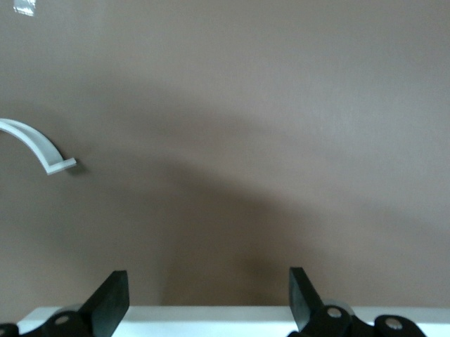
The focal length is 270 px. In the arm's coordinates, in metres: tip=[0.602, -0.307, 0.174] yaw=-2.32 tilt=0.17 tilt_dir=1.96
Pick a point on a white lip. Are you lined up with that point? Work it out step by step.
White lip: at (225, 320)
Where the gripper would land: (229, 186)
Gap right in the picture ≈ 0.011 m
Gap up in the picture ≈ -0.020 m
Picture right, in the arm's axes = (cos(yaw), sin(yaw)) = (cos(-2.32), sin(-2.32)) = (-0.681, -0.732)
Picture up, in the arm's axes = (-sin(yaw), cos(yaw)) = (0.732, -0.681)
Move = gap right × picture right + gap up × picture up = 0.011 × (-0.681, -0.732) + (-0.020) × (0.732, -0.681) = (-0.022, 0.006) m
Target = tip + move = (0.602, -0.307) + (-0.022, 0.006) = (0.580, -0.301) m
Distance to move = √((-0.022)² + 0.006²) = 0.023 m
Lined up (within 0.02 m)? 0.023 ≥ 0.02, so no
